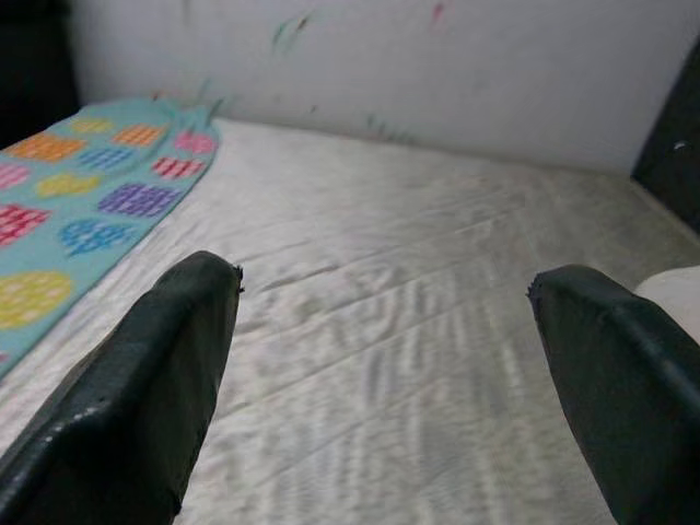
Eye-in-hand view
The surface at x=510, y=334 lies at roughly 0.689 m from the camera.
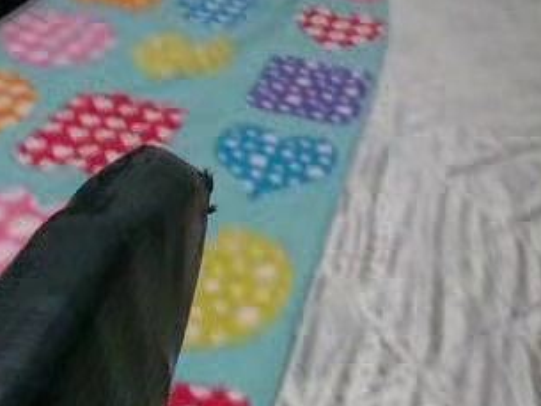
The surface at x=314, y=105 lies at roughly 0.832 m from the camera.
